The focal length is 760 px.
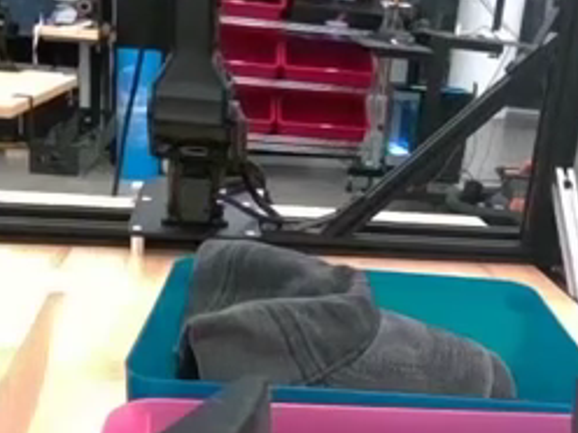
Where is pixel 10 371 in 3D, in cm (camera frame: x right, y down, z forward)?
(-18.6, 10.5, 51.9)

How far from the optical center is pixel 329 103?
454.3 cm

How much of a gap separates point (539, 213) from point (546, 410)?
0.493 metres

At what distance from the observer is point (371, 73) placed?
4.447 metres

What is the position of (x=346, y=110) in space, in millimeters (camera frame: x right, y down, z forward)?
(352, -622, 4550)

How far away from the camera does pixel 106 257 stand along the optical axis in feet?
2.466

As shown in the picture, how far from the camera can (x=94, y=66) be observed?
3985mm

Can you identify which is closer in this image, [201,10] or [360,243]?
[201,10]

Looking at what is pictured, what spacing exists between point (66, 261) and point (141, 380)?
40.7 cm

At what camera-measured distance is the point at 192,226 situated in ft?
2.586

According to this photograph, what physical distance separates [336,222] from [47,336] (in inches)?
13.62

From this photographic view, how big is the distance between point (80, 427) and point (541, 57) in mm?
580

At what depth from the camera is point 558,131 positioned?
2.575ft

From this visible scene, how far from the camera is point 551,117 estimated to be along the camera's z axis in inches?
30.87

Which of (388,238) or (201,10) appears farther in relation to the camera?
(388,238)

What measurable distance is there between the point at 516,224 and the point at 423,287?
0.408 metres

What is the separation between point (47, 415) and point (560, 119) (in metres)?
0.580

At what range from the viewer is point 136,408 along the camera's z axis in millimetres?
337

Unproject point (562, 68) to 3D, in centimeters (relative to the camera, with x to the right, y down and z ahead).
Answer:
(28.2, -15.2, 76.7)

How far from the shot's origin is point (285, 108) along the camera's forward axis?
4557 mm
